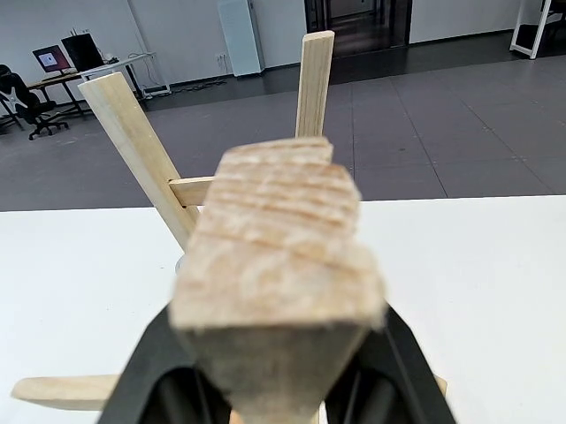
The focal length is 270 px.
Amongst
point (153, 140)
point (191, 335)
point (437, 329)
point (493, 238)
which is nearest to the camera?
point (191, 335)

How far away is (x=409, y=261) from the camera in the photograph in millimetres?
279

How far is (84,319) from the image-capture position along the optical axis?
0.297 metres

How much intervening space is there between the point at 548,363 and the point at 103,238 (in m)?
0.521

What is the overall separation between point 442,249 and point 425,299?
67 millimetres

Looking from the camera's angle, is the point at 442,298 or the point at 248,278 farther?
the point at 442,298

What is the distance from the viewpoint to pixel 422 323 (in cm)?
22.9

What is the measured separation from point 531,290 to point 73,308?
0.467 meters

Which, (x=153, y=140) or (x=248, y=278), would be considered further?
(x=153, y=140)

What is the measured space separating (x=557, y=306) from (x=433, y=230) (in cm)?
12.0

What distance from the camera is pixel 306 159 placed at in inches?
2.86

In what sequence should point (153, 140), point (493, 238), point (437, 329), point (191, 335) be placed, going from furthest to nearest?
1. point (493, 238)
2. point (437, 329)
3. point (153, 140)
4. point (191, 335)

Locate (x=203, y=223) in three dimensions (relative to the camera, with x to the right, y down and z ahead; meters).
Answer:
(-0.019, -0.001, 0.064)

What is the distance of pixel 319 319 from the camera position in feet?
0.162

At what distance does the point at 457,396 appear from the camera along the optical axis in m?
0.187

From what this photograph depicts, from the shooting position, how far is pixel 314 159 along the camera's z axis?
72mm

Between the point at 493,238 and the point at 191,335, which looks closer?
the point at 191,335

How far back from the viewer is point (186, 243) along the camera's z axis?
0.213 m

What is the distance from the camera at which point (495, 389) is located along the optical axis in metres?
0.185

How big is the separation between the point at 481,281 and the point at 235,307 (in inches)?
10.94

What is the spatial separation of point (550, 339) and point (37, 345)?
47.1cm

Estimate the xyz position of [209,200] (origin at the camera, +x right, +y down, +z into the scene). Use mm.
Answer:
(-18, -7, 68)

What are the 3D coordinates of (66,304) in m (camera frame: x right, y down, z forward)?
(-0.256, 0.090, 0.319)
